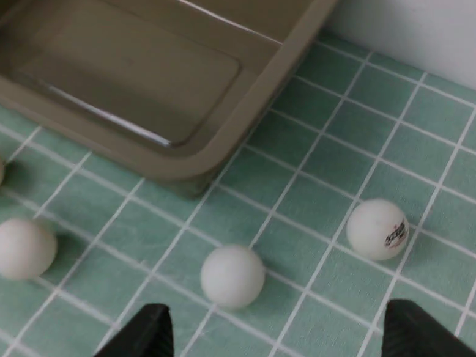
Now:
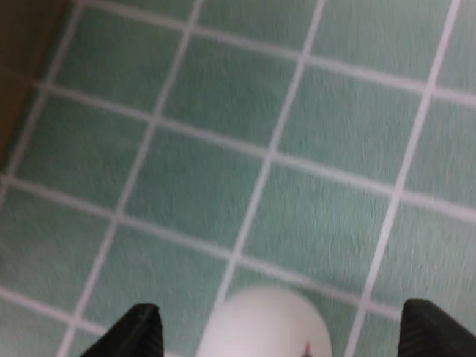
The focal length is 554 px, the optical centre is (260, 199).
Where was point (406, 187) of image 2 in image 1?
[443, 184]
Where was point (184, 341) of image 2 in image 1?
[327, 230]
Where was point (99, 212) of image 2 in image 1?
[289, 167]
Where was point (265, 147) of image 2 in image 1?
[376, 155]
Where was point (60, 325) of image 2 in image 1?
[264, 213]
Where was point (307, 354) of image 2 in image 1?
[402, 222]
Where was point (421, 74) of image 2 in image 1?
[454, 138]
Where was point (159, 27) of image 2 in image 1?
[328, 93]
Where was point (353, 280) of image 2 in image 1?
[414, 218]
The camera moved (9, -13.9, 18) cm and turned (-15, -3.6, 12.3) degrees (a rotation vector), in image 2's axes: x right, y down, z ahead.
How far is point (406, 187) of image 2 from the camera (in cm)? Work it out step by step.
Same point in image 1: (443, 184)
Lens distortion: small
Without the rotation = (443, 184) rotated by (15, 3.6, -12.3) degrees = (469, -13)
Shift in y = -13 - 187 = -200 px
Pixels from centre = -13 - 199 = -212 px
Depth = (focal length * move down - pixels from centre * move ahead) / shift = (554 * (-13.9) - (-212) * 18) / (-200) = (-7700.6 - (-3816)) / (-200) = -3884.6 / (-200) = 19.4 cm
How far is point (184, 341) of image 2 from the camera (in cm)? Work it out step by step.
Same point in image 1: (327, 230)
Lens distortion: small
Without the rotation = (327, 230) rotated by (15, 3.6, -12.3) degrees = (354, 64)
Shift in y = 64 - 341 = -277 px
Pixels from centre = 64 - 199 = -135 px
Depth = (focal length * move down - pixels from centre * move ahead) / shift = (554 * (-13.9) - (-135) * 18) / (-277) = (-7700.6 - (-2430)) / (-277) = -5270.6 / (-277) = 19.0 cm
